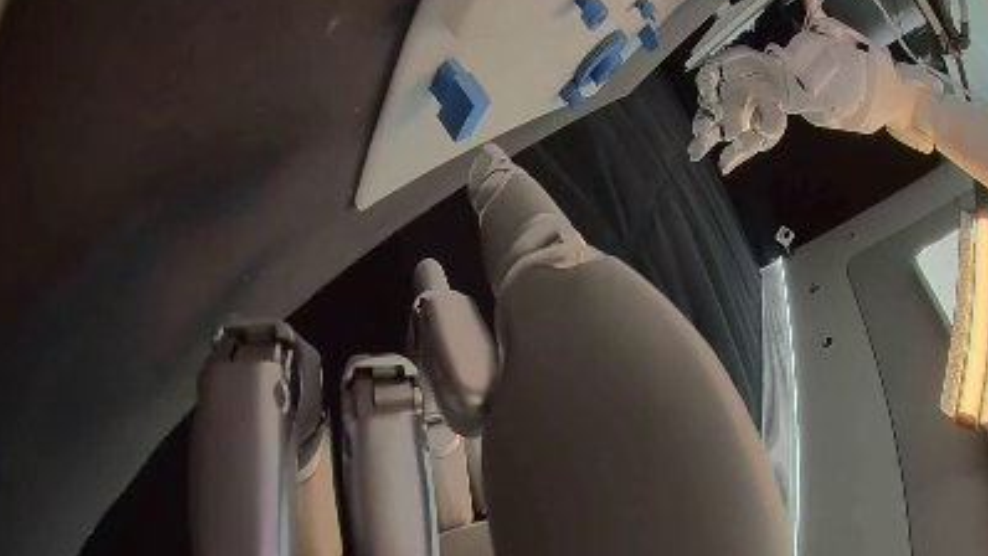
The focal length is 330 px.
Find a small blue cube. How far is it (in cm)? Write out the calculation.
Location: (455, 98)
Edges: (438, 112), (479, 83)
Size in pixels = sqrt((479 - 438)^2 + (112 - 83)^2) = 50 px
Physical size: about 2.2 cm
Depth = focal length * physical size / size in pixels = 330 * 2.2 / 50 = 14.5 cm
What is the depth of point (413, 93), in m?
0.139
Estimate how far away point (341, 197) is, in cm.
17.4
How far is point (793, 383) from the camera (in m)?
1.701
